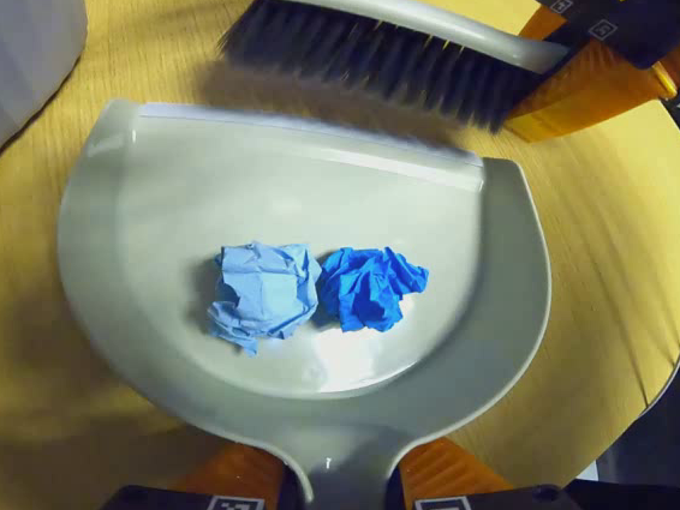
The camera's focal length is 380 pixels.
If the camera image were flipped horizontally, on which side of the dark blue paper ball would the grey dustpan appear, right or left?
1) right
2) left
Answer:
1) right
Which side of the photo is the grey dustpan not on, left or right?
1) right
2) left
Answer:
1) right
